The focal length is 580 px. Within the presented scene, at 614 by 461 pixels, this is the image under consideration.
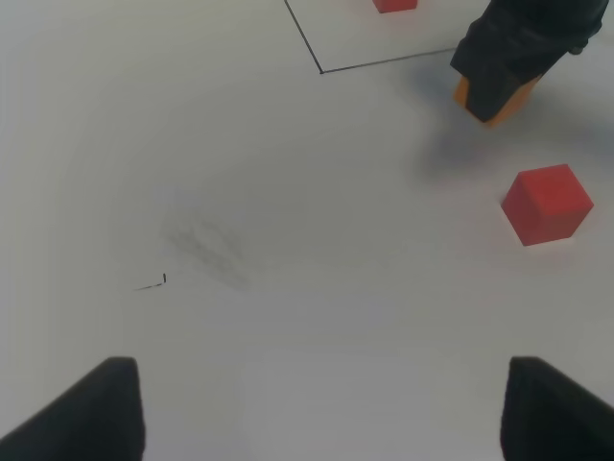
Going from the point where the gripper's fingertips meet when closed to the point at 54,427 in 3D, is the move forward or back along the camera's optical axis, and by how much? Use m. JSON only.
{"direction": "back", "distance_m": 0.033}

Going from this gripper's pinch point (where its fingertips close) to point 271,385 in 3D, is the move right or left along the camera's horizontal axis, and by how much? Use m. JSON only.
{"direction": "left", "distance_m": 0.029}

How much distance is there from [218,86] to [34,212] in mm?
186

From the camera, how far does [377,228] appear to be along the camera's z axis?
439 millimetres

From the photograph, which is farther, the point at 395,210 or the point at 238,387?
the point at 395,210

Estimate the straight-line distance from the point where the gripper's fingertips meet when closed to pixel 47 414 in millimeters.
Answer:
54

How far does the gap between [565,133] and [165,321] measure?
365 mm

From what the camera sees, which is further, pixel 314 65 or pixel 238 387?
pixel 314 65

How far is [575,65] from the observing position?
1.824 ft

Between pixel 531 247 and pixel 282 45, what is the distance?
11.39 inches

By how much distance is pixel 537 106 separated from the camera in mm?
522

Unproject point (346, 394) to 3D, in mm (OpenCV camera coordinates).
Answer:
(22, 101, 367)

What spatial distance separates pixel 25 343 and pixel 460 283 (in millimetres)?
293

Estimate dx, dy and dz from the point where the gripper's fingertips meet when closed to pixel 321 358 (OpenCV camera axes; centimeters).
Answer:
(0.3, 5.1, 25.5)

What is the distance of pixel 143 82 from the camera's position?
51.1cm

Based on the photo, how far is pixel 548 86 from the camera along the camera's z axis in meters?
0.537

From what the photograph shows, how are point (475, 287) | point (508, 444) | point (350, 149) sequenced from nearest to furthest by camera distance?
point (508, 444) → point (475, 287) → point (350, 149)

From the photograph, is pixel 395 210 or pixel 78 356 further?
pixel 395 210

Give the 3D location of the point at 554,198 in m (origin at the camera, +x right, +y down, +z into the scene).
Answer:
(0.170, -0.025, 0.412)

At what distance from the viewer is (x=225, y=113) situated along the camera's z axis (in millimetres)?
496

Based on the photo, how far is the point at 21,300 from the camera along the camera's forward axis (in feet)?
1.279

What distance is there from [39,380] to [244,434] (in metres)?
0.131

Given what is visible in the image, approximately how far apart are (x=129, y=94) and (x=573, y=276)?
38.5 centimetres

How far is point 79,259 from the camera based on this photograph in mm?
409

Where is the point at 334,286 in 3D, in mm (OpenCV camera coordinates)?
(16, 37, 409)

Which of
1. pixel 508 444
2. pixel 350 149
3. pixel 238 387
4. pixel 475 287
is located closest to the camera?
pixel 508 444

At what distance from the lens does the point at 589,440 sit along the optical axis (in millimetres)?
90
